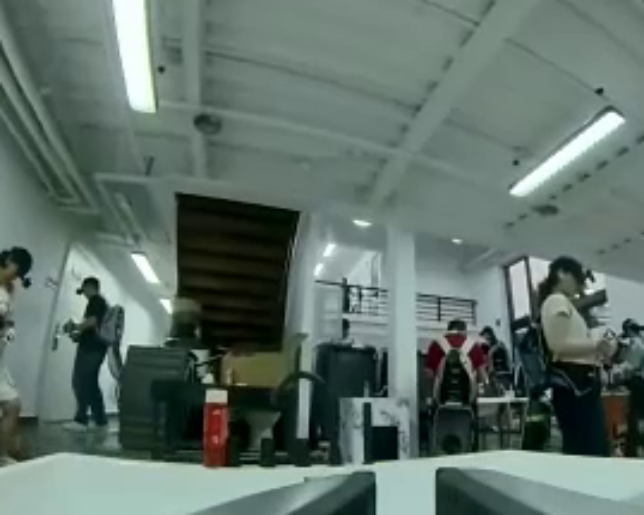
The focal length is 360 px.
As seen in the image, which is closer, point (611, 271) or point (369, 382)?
point (369, 382)

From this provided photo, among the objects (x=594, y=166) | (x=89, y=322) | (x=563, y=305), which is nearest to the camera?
(x=563, y=305)

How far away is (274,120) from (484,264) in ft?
12.025

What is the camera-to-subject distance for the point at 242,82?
2558mm

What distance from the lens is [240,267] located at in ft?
13.867

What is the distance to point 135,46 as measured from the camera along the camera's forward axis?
73.56 inches

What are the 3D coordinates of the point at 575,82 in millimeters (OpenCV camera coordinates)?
(1715, -1305, 2058)

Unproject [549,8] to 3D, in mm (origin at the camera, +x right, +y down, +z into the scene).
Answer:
(1238, -1518, 1654)

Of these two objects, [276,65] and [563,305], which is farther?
[276,65]

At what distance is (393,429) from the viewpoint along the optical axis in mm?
2439

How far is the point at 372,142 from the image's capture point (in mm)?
2793

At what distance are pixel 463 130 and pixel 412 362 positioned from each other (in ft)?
6.823

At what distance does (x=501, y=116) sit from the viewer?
2535 millimetres

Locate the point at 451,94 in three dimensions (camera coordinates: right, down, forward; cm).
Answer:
(82.6, -111.8, 224.5)

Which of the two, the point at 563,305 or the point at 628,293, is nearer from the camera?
the point at 563,305

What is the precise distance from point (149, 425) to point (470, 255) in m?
4.365

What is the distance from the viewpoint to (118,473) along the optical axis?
2.482 ft

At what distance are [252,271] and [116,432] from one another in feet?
7.439

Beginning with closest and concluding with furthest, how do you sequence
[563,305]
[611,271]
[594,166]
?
[563,305] < [594,166] < [611,271]

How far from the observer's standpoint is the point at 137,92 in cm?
219.2

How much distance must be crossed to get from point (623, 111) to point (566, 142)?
24.71 inches

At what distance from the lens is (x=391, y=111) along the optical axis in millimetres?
2685

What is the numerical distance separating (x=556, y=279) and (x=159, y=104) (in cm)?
284.3
